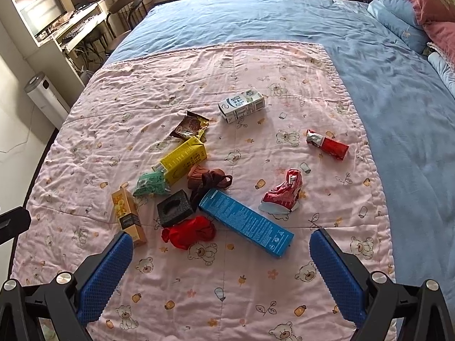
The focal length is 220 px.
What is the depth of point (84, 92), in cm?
77.6
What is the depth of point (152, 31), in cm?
99.1
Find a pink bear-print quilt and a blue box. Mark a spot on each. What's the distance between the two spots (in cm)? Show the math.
Pink bear-print quilt: at (222, 312), depth ≈ 33.8 cm
Blue box: at (248, 223), depth ≈ 37.0 cm
Offset in the image plane ≈ 17.0 cm
Depth offset = 37.0 − 33.8 = 3.2 cm
Straight-line distance = √(offset in the image plane² + depth offset²) = √(17.0² + 3.2²) = 17.3 cm
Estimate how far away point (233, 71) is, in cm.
66.8
